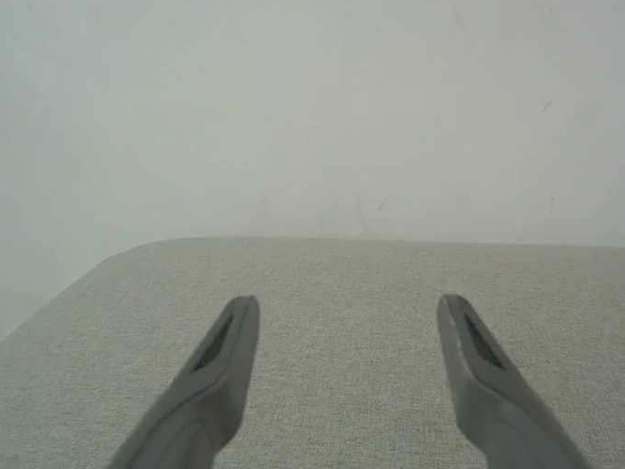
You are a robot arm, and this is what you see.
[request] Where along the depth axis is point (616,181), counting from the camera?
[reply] 569 mm
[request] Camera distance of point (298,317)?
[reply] 360 mm
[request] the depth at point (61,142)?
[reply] 744 mm
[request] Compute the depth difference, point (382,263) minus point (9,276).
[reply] -455 mm
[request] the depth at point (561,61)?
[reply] 531 mm
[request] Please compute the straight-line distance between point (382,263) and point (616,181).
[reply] 372 mm
